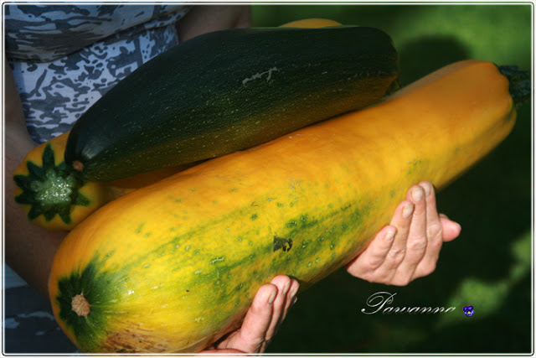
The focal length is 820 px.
**Question:** From this photo, how wide is the dark green zucchini (cm)? Leave out the unit.
**Answer:** 11

**Question:** What's the large yellow squash located at x=266, y=215's width (cm)? Leave out the unit.
**Answer:** 14

**Question:** Which is of larger size, the large yellow squash located at x=266, y=215 or the dark green zucchini?
**Answer:** large yellow squash

**Question:** At what distance from the camera does the large yellow squash located at x=266, y=215 appear (cm)? Leave out the unit.
**Answer:** 75

**Question:** What is the Euclidean distance between the large yellow squash located at x=266, y=215 and the dark green zucchini located at x=229, y=96 (cm)? Leave out the unit.
**Answer:** 11

